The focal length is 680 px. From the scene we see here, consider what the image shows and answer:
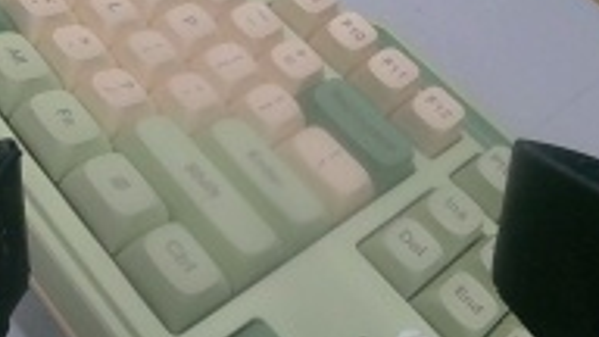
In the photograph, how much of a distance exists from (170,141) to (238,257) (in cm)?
3.6

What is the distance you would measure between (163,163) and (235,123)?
0.027 meters

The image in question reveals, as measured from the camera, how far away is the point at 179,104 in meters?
0.182

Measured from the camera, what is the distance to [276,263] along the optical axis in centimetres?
16.7

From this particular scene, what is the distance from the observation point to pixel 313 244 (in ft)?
0.580

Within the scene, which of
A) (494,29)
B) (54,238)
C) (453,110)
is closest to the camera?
(54,238)

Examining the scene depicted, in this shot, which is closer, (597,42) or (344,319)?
(344,319)

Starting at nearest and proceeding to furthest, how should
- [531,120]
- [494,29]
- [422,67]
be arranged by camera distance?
[422,67] < [531,120] < [494,29]

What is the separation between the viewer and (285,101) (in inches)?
7.81

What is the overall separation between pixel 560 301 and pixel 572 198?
0.013 m

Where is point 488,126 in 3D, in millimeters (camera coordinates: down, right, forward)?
(-14, 61, 234)

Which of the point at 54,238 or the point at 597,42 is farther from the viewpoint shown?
the point at 597,42

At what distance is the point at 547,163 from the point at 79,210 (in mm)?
105

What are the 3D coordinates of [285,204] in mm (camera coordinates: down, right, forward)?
(9, -4, 174)

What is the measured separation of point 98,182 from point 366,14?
0.635ft

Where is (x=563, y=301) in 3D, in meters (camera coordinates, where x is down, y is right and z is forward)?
(0.017, 0.033, 0.092)

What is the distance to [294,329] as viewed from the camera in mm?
160

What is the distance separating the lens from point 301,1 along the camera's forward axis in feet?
0.746

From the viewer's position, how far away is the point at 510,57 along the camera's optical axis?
34.3 centimetres

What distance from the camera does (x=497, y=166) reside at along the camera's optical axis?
0.209 m

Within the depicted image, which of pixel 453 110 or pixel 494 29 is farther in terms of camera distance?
pixel 494 29

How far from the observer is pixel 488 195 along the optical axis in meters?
0.207

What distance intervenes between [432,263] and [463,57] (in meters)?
0.167
